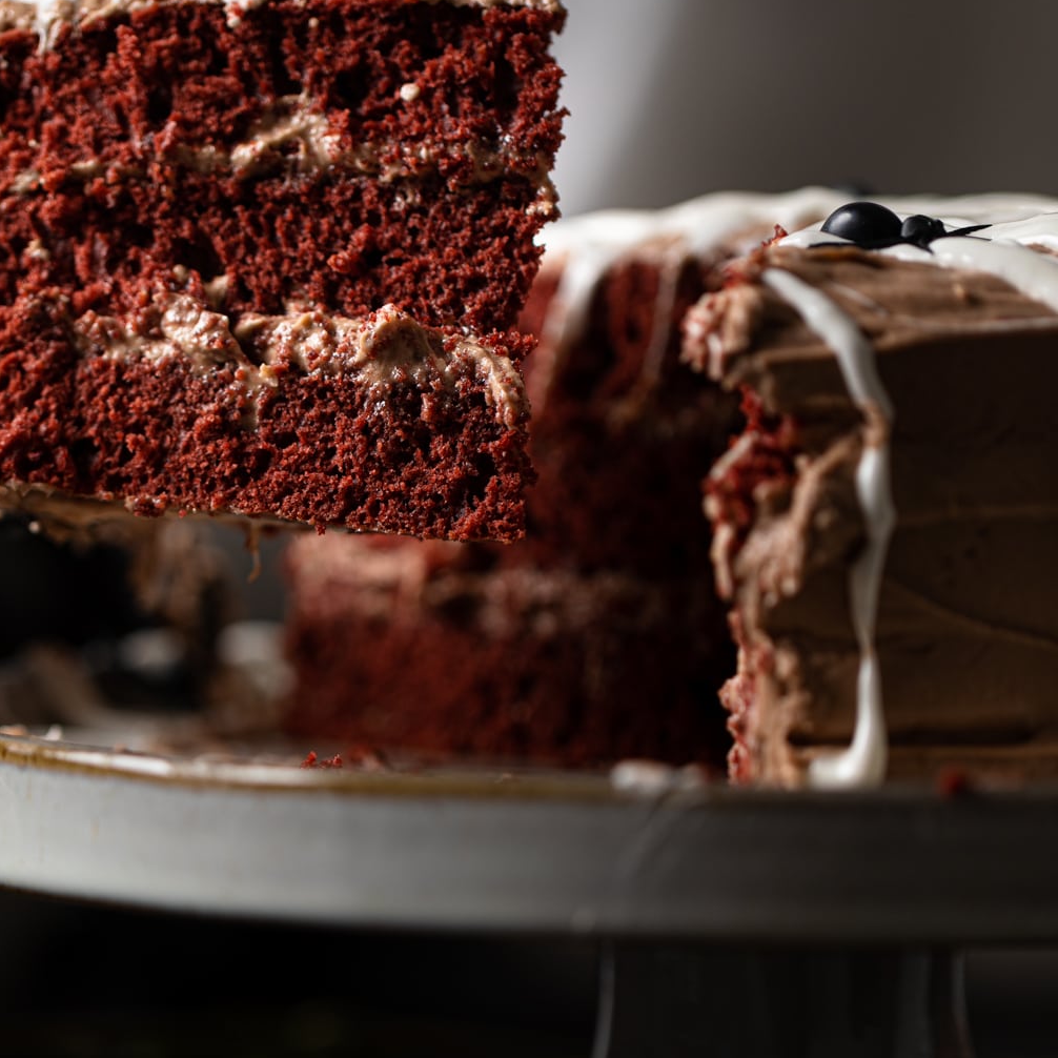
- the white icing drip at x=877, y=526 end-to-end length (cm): 7.4
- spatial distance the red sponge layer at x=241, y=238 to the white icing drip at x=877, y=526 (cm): 12.2
